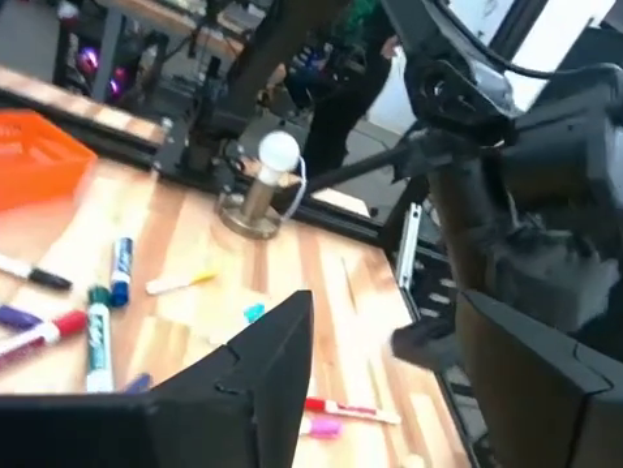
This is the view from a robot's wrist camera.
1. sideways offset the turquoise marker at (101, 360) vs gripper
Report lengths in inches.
8.6 inches to the left
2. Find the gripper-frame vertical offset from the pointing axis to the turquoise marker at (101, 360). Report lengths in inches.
6.2 inches down
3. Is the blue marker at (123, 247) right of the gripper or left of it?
Left
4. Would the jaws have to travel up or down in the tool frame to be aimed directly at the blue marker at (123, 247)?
Down
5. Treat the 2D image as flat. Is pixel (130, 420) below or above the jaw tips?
Below
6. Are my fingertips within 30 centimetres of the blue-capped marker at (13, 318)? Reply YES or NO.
NO
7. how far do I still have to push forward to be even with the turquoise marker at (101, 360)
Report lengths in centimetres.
19.5 centimetres
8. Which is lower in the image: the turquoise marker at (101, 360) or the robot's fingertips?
The turquoise marker at (101, 360)
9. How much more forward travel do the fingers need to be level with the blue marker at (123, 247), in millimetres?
343 millimetres
